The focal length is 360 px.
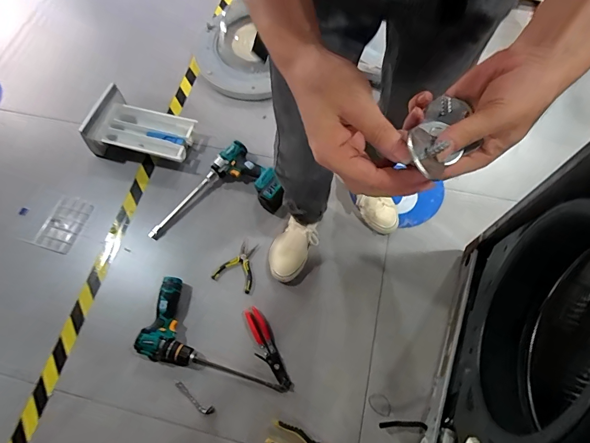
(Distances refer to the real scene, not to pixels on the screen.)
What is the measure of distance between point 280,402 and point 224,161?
2.273ft

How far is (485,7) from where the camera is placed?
45.7 cm

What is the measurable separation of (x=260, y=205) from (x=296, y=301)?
1.015ft

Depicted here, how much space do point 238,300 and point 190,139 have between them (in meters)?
0.564

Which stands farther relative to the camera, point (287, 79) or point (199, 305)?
point (199, 305)

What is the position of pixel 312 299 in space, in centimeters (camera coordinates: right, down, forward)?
(4.6, 20.6, 94.4)

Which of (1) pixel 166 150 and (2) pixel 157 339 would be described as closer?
(2) pixel 157 339

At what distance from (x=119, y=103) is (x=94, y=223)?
400 mm

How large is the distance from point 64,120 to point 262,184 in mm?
1103

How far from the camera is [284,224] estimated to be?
3.378 feet

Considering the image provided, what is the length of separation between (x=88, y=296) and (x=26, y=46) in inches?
41.48

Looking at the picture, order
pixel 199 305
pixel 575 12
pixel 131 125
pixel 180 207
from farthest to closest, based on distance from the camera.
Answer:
pixel 131 125, pixel 180 207, pixel 199 305, pixel 575 12

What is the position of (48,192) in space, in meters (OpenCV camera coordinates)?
(-0.729, -0.084, 1.054)

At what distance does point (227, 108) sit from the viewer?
48.17 inches

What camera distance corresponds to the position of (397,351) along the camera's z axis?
2.946 feet

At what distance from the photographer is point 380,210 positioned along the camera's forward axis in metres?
1.010

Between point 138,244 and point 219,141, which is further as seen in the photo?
point 219,141

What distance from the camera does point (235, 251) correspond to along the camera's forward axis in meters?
1.051

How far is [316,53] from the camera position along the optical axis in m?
0.266

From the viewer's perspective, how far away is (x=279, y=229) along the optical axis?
1027mm

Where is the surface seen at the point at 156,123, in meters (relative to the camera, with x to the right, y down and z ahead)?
(-0.473, -0.334, 1.215)

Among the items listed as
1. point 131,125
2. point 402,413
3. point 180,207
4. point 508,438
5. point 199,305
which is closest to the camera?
point 508,438

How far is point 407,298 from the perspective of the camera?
0.958 m
